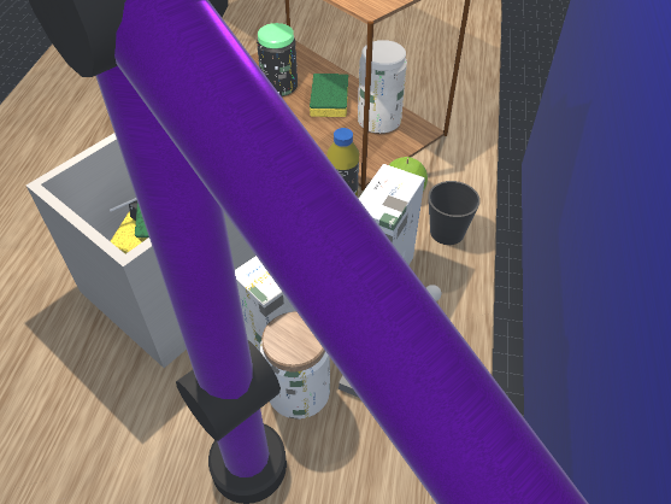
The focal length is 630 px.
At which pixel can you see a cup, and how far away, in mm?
(454,204), 1015 mm

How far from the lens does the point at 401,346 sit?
0.262 meters

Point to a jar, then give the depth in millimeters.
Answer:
(383, 86), 1092 millimeters

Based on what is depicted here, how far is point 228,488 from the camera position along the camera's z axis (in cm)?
72.1

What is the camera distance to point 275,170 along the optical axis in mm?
270

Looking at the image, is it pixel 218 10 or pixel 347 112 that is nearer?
pixel 218 10

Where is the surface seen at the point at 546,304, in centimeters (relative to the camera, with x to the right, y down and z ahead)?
(48.9, 12.2, 148.2)

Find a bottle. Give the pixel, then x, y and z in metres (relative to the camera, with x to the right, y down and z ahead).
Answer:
(345, 157), at (0.015, -0.149, 0.997)

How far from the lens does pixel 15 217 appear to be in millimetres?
1047

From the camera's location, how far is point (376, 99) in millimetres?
1115

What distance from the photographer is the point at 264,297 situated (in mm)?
742

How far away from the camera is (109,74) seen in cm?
31.9

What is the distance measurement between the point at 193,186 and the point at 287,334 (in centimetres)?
38.3

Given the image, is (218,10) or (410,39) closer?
(218,10)

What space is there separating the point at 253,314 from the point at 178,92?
1.733 ft

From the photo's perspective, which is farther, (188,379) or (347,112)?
(347,112)

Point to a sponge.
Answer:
[329, 95]

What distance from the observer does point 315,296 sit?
269 millimetres

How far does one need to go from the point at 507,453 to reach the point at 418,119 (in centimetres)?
100.5

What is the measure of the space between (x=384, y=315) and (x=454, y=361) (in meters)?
0.035

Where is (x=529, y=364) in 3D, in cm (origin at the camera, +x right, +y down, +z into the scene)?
(47.8, 27.8, 157.3)
